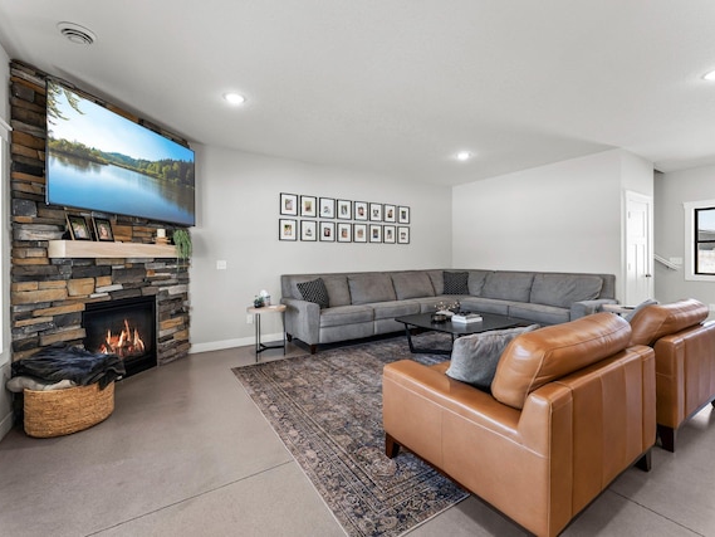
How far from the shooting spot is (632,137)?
4.01 metres

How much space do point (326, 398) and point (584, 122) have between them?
3653 millimetres

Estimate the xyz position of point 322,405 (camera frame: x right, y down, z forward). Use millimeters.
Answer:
(-270, 1065, 2807)

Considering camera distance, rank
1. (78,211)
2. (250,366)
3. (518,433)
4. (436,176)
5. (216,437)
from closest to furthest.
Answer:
(518,433)
(216,437)
(78,211)
(250,366)
(436,176)

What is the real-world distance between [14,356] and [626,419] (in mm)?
3655

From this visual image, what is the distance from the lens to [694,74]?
2638 millimetres

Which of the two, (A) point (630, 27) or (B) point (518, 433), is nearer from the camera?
(B) point (518, 433)

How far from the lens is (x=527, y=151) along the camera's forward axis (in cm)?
461

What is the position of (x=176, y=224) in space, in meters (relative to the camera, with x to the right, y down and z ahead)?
(-1.96, -0.48, 3.95)

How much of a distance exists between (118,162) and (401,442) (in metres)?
3.16

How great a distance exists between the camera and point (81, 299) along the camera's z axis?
2986mm

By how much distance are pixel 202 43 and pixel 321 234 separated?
3144 mm

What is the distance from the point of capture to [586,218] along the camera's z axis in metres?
4.85

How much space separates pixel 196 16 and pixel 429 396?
2.41m

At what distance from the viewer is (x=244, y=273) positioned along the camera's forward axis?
15.3 feet

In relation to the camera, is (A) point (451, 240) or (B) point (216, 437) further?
(A) point (451, 240)

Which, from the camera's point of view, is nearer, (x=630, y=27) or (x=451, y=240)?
(x=630, y=27)

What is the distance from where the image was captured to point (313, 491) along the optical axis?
1.79m

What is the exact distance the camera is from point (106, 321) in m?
3.30

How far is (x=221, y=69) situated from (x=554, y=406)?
2894 mm

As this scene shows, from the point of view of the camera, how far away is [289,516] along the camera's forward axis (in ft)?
5.33

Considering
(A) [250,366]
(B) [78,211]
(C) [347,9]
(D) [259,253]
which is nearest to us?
(C) [347,9]

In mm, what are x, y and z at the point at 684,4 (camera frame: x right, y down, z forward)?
(1760, -1421, 1900)
